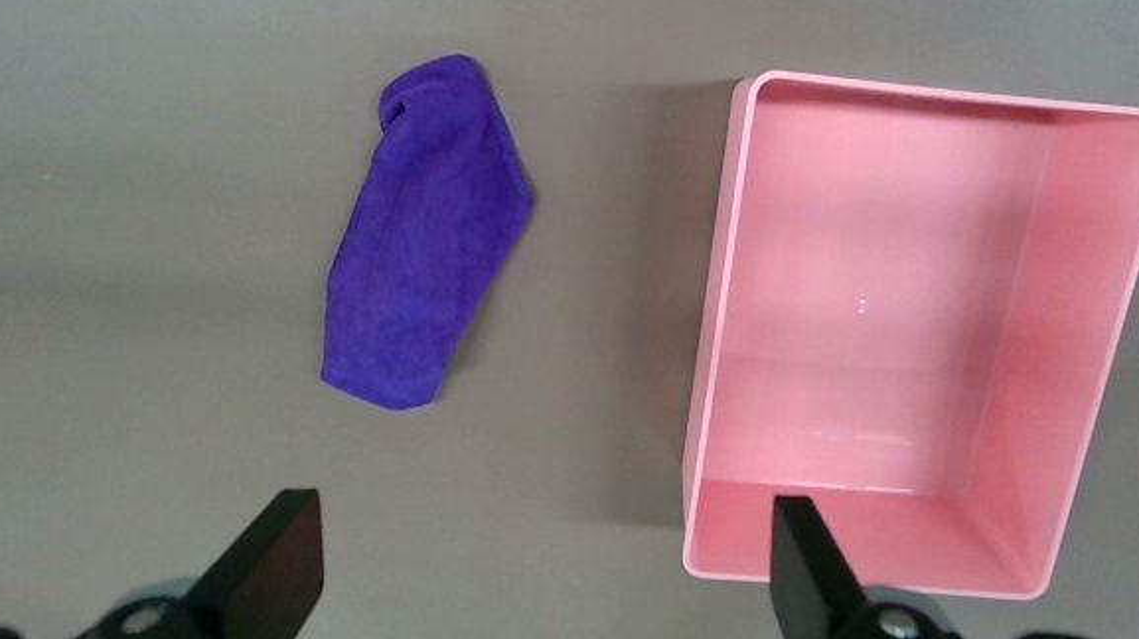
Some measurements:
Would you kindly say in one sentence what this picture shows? The picture shows a gripper's view from above of a folded cloth and an empty rectangular bin on a grey surface.
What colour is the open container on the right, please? It is pink.
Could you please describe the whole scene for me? A folded purple cloth lies on a plain grey surface, to the left of an empty pink rectangular bin. Two black gripper fingers reach in from the bottom edge of the photo, and the right one overlaps the near edge of the bin.
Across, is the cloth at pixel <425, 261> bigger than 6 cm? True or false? true
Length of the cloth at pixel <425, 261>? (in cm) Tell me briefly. About 24.7 cm, I think.
